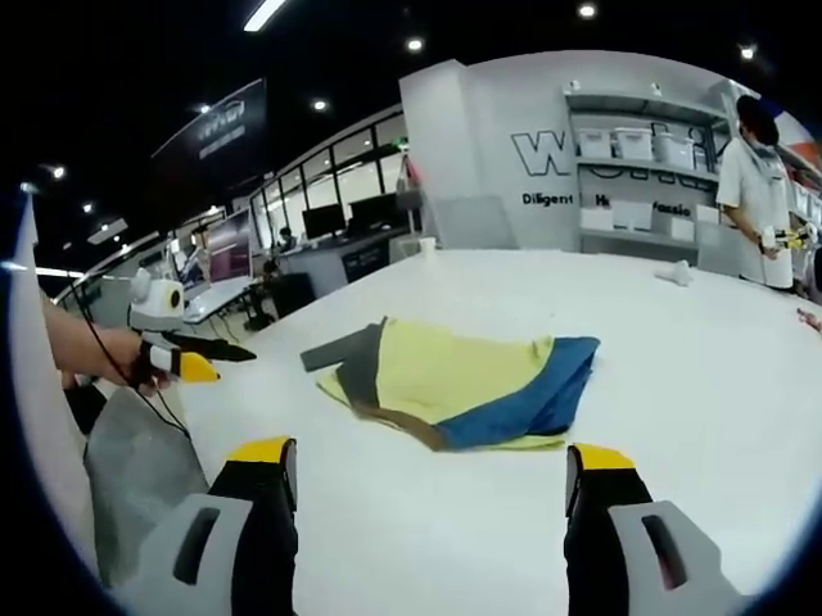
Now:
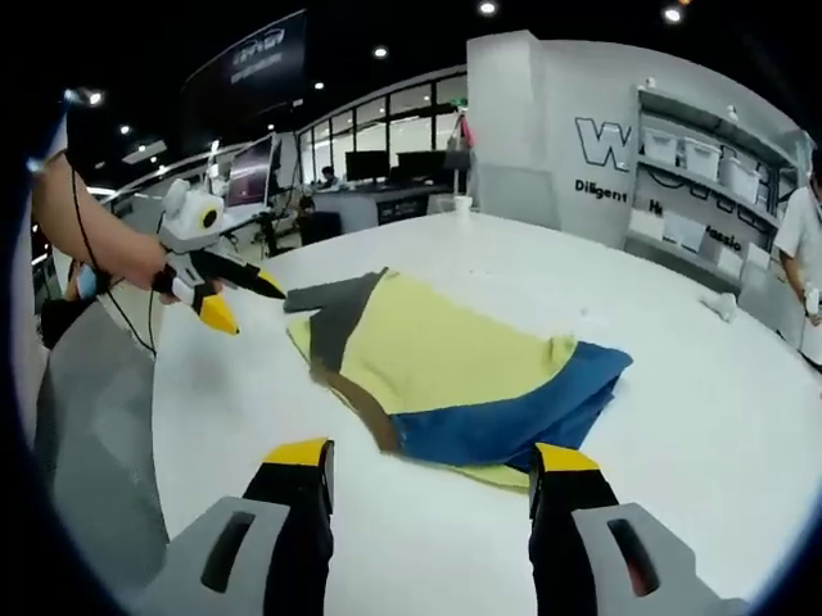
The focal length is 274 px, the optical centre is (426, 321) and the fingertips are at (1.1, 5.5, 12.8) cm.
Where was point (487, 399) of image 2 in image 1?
[499, 395]
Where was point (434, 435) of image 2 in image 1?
[471, 429]
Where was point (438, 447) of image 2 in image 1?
[476, 436]
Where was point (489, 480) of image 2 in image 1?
[520, 447]
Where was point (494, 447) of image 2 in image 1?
[515, 425]
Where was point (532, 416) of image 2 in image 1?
[536, 399]
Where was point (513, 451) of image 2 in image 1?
[529, 423]
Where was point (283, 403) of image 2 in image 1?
[339, 440]
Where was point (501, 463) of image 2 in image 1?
[523, 434]
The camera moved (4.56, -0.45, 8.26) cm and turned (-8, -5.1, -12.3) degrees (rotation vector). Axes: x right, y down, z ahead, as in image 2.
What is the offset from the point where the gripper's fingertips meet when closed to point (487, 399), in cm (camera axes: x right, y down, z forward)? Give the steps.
Match in image 1: (499, 395)
Lens distortion: too large to triangulate
Depth ~ 24.7 cm
Right of the camera ~ 5.7 cm
Down from the camera ~ 7.4 cm
From the fingertips = (right, down, depth) - fingertips = (5.7, 7.4, 24.7) - (1.1, 5.5, 12.8) = (4.6, 1.9, 11.9) cm
Is that point where the fingertips would close? no
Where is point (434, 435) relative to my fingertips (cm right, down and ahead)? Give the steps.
Match in image 1: (471, 429)
Lens distortion: small
With the camera's turn undone = (471, 429) rotated by (8, 5.1, 12.3) degrees = (474, 398)
Shift in x = 474 - 434 = 40 px
Pixels from centre = 474 - 426 = 48 px
Depth = (focal length * move right - pixels from centre * move ahead) / shift = (274 * 4.56 - 48 * 8.26) / 40 = (1249.44 - 396.48) / 40 = 852.96 / 40 = 21.3 cm
Right of the camera ~ 0.7 cm
Down from the camera ~ 9.6 cm
From the fingertips = (right, down, depth) - fingertips = (0.7, 9.6, 21.3) - (1.1, 5.5, 12.8) = (-0.4, 4.1, 8.5) cm
Is that point where the fingertips would close? no
